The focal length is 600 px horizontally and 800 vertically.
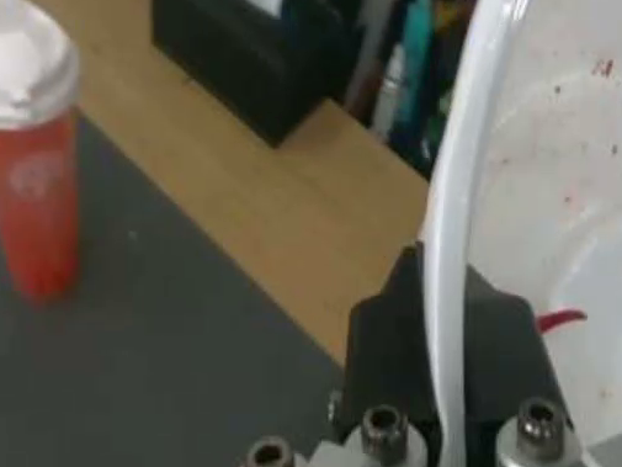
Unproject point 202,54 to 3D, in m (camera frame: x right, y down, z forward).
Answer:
(-0.127, -0.161, 0.737)

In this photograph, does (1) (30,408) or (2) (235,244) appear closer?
(1) (30,408)

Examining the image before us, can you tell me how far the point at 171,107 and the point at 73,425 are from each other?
1.029ft

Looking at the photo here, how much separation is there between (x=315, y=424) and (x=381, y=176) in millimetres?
278

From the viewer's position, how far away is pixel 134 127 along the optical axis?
27.72 inches

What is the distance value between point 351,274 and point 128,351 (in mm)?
234

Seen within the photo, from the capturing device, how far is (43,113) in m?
0.439

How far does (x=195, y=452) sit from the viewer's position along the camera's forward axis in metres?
0.527

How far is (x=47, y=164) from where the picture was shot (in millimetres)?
479

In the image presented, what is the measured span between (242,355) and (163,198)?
164mm

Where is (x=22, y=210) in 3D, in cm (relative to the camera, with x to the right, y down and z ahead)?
(-22.3, -1.4, 49.6)

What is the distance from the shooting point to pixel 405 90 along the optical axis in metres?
1.029

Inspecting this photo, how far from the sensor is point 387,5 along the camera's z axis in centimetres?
111.4

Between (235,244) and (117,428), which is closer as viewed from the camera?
(117,428)

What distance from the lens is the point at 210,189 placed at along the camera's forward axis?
0.680 m

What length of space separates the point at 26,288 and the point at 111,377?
9.9cm

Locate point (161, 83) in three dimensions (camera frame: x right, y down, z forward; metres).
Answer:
(-0.177, -0.136, 0.748)

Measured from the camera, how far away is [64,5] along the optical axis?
0.783m

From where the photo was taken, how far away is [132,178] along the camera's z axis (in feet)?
2.178

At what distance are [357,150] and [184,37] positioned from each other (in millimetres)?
234
